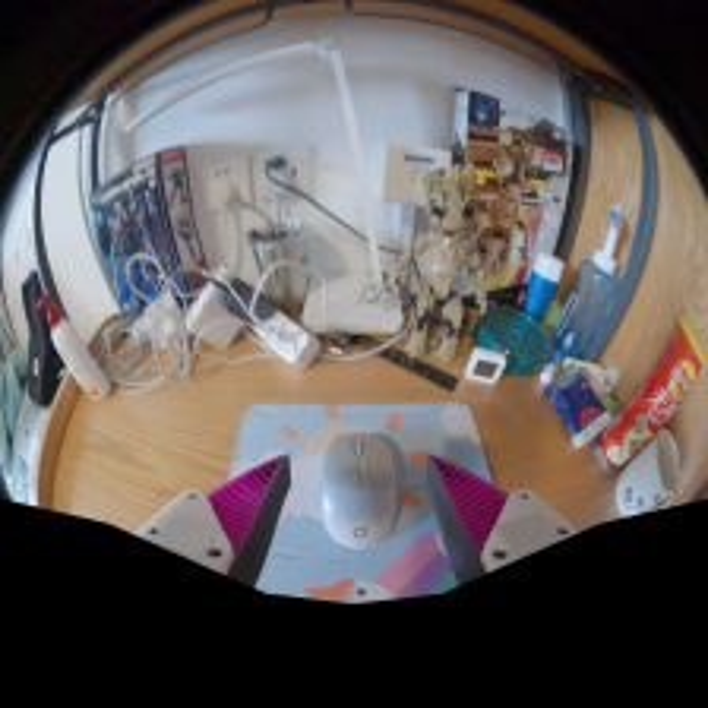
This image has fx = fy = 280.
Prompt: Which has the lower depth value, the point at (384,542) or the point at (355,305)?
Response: point at (384,542)

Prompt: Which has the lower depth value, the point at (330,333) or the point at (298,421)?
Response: point at (298,421)

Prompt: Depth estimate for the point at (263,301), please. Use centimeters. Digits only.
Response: 33.3

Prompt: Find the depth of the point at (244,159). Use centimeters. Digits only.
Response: 31.3

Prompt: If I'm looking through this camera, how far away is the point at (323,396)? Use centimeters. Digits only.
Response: 31.5

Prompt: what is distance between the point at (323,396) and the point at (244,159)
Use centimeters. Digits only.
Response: 36.4

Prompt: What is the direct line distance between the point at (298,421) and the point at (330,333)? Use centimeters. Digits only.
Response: 12.9

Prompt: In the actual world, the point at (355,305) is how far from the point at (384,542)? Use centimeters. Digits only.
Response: 31.2

